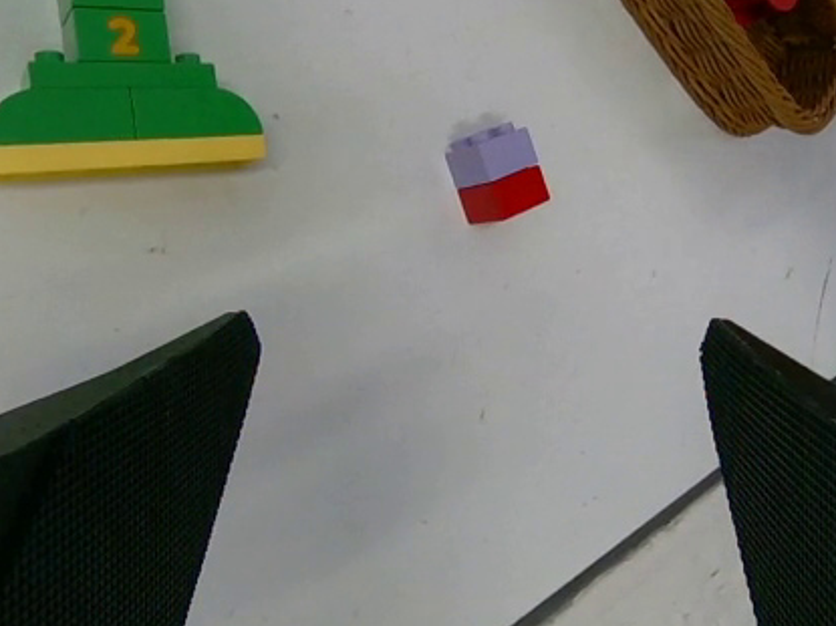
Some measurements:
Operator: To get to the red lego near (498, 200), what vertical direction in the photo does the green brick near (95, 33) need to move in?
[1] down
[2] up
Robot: [1] down
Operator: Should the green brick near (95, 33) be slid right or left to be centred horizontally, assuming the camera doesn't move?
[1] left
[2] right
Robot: [2] right
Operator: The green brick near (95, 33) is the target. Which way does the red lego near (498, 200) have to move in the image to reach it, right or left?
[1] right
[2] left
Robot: [2] left
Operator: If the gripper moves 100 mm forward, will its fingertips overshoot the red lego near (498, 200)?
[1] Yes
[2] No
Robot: [2] No
